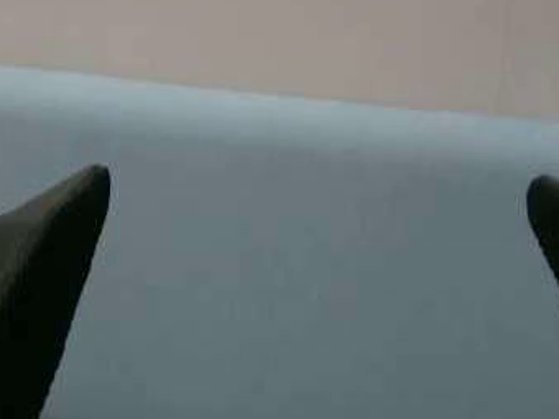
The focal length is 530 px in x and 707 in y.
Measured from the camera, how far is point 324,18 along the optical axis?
0.689 m

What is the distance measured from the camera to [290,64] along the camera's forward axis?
704 mm

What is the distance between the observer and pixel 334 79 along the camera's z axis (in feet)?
2.300

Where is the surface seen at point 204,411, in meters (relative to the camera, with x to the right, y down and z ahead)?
(-0.106, 0.212, 0.749)

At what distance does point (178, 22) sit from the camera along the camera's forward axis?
711 millimetres

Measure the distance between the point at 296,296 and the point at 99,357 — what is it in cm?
29.2

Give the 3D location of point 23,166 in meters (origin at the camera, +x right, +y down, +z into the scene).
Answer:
(-0.351, -0.044, 0.718)

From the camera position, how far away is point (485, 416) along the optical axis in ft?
2.284

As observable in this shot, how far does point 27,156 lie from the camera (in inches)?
28.17

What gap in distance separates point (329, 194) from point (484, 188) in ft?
0.619

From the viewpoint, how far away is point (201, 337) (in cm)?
72.7

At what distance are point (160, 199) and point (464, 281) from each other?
1.315 ft

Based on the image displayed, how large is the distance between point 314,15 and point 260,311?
0.300 m

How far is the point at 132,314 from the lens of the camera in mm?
737

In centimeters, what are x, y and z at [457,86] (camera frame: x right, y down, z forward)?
(22.9, -11.9, 68.4)

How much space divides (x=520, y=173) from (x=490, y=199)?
0.042m

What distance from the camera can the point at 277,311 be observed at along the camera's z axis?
0.707 metres

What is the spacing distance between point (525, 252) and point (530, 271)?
0.025 m
